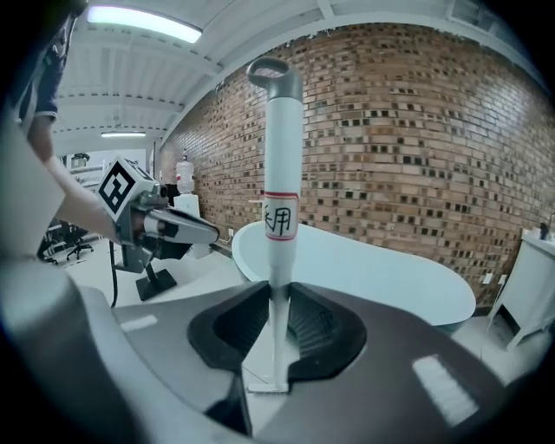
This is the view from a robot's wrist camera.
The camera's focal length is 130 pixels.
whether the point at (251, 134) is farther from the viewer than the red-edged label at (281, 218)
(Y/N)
Y
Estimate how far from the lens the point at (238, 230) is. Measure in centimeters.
Roughly 147.2 centimeters from the viewpoint.
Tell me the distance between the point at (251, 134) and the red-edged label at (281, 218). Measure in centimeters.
About 131.9 centimeters.
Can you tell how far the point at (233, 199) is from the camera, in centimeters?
I'd estimate 140.9 centimeters.
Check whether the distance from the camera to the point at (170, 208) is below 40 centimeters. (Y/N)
Y
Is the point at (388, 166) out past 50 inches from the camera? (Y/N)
N
